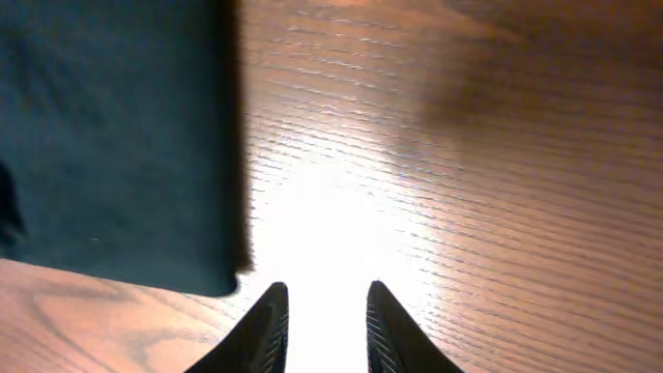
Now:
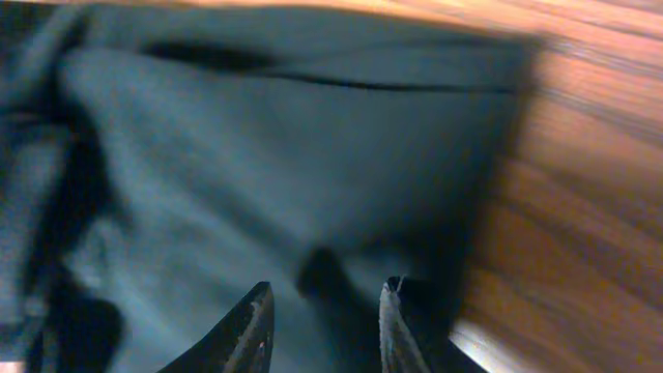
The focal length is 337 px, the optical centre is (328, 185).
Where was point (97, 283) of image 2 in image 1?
out of view
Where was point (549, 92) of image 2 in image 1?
out of view
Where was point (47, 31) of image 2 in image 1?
out of view
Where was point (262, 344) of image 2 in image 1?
on the gripper
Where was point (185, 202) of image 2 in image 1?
out of view
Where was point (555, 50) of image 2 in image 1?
out of view
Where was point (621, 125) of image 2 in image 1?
out of view
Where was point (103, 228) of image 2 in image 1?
out of view
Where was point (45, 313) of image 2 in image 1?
out of view
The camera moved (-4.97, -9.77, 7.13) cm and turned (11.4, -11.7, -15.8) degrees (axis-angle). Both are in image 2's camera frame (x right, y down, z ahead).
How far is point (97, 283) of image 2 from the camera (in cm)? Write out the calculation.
In image 1: out of view, so can't triangulate
Depth by eye ≈ 16.1 cm
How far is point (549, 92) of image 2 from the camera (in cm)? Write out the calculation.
In image 1: out of view, so can't triangulate
Depth by eye ≈ 8.7 cm
